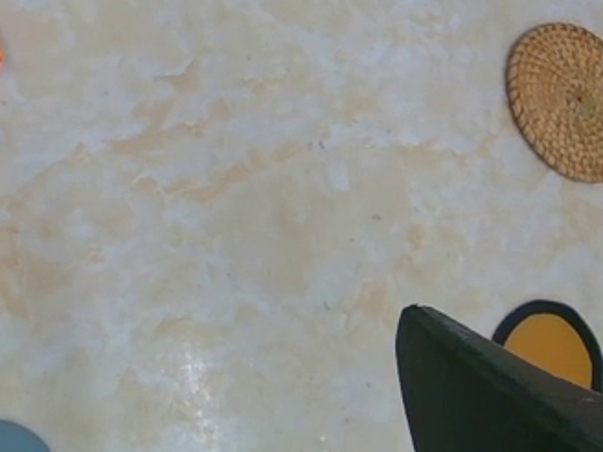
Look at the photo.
Prompt: Find which of the surface at x=361, y=335 and the surface at x=127, y=438 lies farther from the camera.
Response: The surface at x=361, y=335.

Prompt: For the surface at x=442, y=182 and the surface at x=348, y=447, which is farther from the camera?
Response: The surface at x=442, y=182.

Prompt: Depth to the surface at x=594, y=350, please. Report lengths in metres.
Response: 0.504 m.

Prompt: What's the camera depth reading for the surface at x=50, y=280? Report lengths in metres.
Response: 0.350 m.

Prompt: At what distance from the camera does the surface at x=0, y=57 appear? Report lengths in metres.
Response: 0.361 m.

Prompt: Estimate the real-world distance between the surface at x=594, y=350 and the surface at x=442, y=182. Report lengths in metres.
Response: 0.137 m.

Prompt: In three-dimensional space, how far apart are the surface at x=348, y=447 and the surface at x=361, y=335? Report lengths in metres.
Response: 0.058 m.

